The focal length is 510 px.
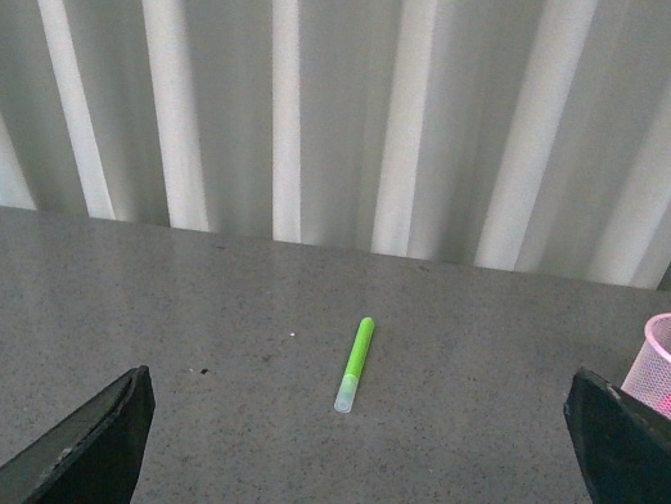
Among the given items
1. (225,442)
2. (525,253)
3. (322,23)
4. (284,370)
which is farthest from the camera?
(525,253)

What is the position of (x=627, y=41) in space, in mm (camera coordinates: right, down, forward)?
(312, -224, 576)

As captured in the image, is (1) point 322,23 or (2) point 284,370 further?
(1) point 322,23

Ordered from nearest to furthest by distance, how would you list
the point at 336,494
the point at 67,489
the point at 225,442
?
the point at 67,489 → the point at 336,494 → the point at 225,442

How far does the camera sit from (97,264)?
2.141ft

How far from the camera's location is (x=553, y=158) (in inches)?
24.58

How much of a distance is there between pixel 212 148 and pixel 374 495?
19.38 inches

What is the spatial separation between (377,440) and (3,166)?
0.679m

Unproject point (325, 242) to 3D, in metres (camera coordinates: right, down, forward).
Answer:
(-0.015, -0.013, 0.743)

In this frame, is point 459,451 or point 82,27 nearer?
point 459,451

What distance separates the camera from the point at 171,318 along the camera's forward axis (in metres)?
0.562

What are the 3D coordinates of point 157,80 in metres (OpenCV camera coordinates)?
(-0.224, -0.215, 0.643)

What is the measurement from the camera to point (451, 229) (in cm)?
71.6

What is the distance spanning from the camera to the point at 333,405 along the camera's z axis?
0.462m

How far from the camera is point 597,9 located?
538mm

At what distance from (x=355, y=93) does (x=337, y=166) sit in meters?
0.096

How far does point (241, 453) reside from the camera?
40.7 cm

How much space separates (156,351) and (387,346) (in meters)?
0.240

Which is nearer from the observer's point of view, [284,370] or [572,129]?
[284,370]

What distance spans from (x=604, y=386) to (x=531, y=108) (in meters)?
0.568

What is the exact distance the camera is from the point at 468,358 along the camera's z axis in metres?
0.536

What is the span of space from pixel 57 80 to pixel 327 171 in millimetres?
374

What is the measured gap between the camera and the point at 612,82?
59.9 cm
